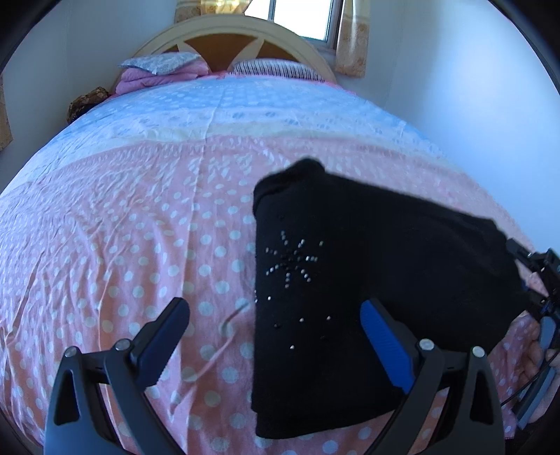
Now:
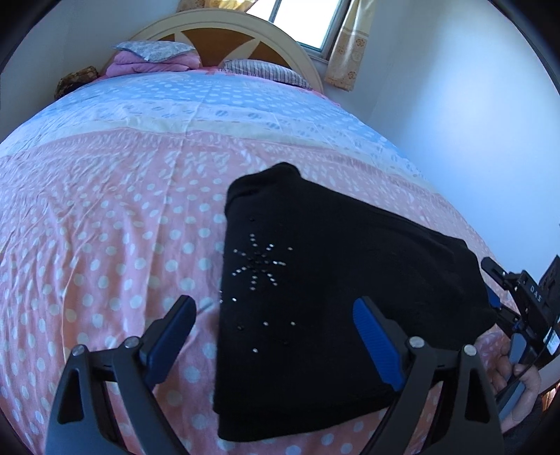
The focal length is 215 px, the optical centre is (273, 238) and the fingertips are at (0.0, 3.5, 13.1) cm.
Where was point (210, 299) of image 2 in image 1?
[245, 299]
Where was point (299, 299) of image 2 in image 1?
[336, 294]
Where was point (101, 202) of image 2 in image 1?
[129, 215]
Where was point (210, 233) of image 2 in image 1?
[240, 235]
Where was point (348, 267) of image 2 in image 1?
[382, 258]
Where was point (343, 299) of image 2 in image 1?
[379, 289]
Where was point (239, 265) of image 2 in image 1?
[272, 263]
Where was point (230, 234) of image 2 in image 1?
[261, 233]
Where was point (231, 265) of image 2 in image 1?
[263, 265]
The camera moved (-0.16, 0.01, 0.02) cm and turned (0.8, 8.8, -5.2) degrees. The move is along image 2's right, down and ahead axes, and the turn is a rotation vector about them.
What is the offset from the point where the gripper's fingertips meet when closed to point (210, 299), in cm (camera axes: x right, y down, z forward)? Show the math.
Match in image 1: (245, 299)
Lens distortion: small
Corrected for the turn = (245, 299) rotated by (-0.8, -8.8, 5.2) degrees = (204, 300)
Disparity in x = 204 - 210 = -6 px, too small to triangulate
Depth: about 13.7 cm
Right of the camera: about -4.2 cm
Down from the camera: about 4.1 cm
From the fingertips = (right, down, depth) - fingertips = (-4.2, 4.1, 13.7) - (0.0, 3.5, 13.1) = (-4.2, 0.6, 0.6) cm
Between the fingers? maybe
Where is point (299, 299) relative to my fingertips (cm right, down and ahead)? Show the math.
Match in image 1: (336, 294)
Lens distortion: small
Corrected for the turn = (336, 294) rotated by (-0.8, -8.8, 5.2) degrees = (296, 299)
Disparity in x = 296 - 299 = -3 px, too small to triangulate
Depth: about 13.2 cm
Right of the camera: about 1.7 cm
Down from the camera: about 3.9 cm
From the fingertips = (right, down, depth) - fingertips = (1.7, 3.9, 13.2) - (0.0, 3.5, 13.1) = (1.7, 0.4, 0.1) cm
Between the fingers? yes
